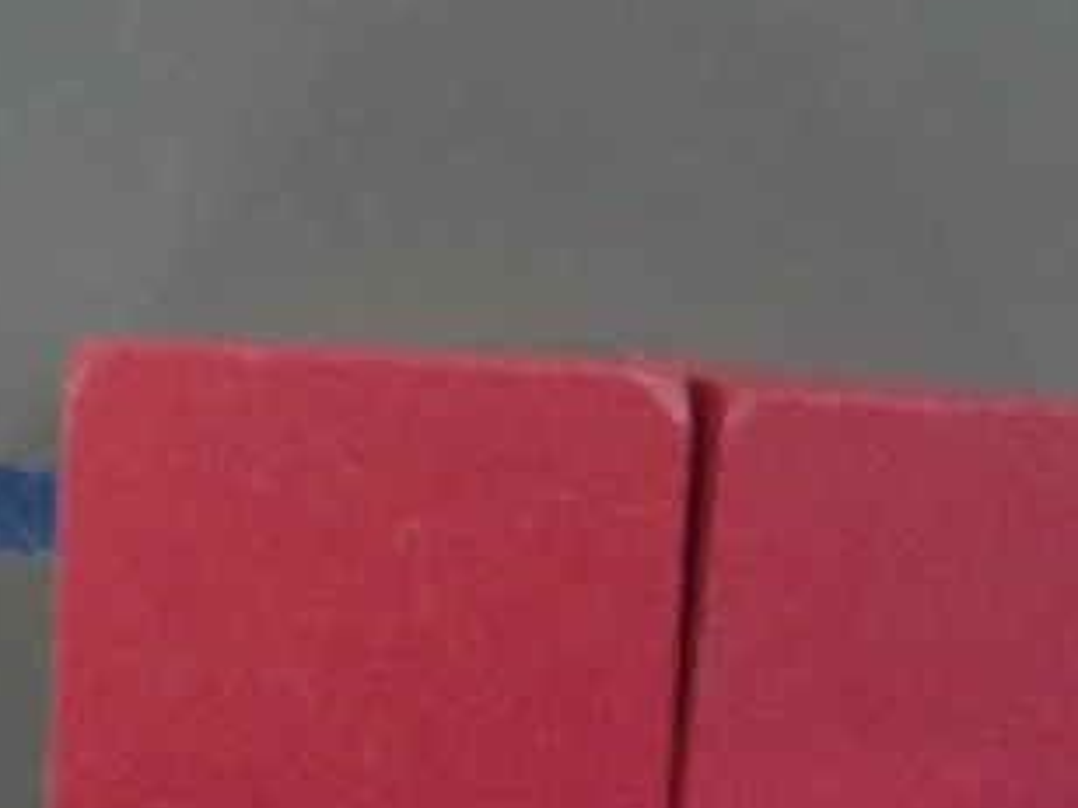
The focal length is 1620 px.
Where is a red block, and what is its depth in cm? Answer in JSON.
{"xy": [365, 683], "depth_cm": 13.2}
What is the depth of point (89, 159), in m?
0.179
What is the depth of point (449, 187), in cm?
18.0
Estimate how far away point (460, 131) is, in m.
0.180
